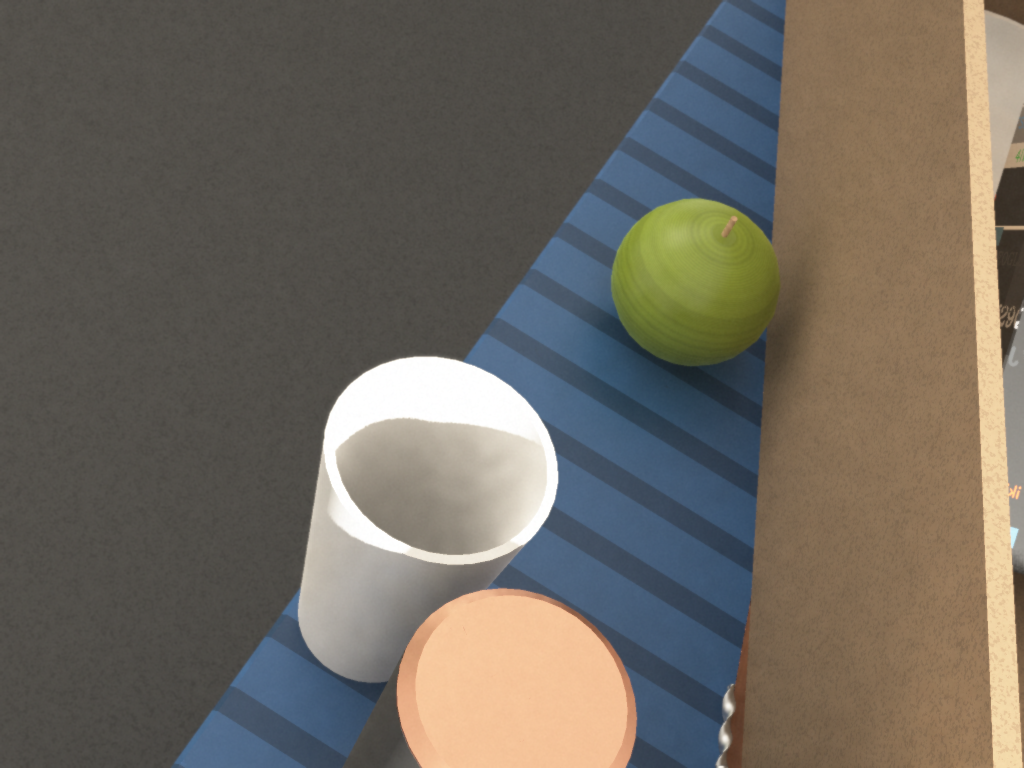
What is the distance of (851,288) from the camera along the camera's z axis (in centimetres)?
59.3

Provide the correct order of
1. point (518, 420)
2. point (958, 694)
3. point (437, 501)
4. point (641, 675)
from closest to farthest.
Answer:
1. point (958, 694)
2. point (518, 420)
3. point (437, 501)
4. point (641, 675)

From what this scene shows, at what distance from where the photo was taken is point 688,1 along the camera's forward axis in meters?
2.165

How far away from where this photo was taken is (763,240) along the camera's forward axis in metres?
0.632

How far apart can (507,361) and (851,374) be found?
14.0cm

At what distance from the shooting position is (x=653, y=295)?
2.031 feet

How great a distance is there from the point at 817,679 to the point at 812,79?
1.012 ft

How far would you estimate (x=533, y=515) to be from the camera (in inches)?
18.77

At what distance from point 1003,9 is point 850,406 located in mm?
359

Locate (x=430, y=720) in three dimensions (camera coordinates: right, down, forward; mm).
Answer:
(-21, 86, 414)

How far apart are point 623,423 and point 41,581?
38.24 inches

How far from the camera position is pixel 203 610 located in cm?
149.7

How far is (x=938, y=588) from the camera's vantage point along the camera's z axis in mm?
452

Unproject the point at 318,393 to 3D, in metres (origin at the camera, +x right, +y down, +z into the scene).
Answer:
(-0.199, 0.010, 1.662)

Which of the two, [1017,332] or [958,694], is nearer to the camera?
[958,694]

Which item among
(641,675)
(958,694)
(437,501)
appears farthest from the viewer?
(641,675)

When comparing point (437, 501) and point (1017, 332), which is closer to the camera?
point (437, 501)

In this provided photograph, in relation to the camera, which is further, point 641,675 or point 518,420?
point 641,675

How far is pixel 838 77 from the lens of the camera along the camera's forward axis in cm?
68.3

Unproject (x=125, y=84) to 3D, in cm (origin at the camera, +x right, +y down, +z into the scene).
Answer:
(-43.5, -33.7, 181.8)

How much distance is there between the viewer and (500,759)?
0.413m

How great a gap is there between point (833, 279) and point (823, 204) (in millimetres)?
51

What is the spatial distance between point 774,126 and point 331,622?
0.358m
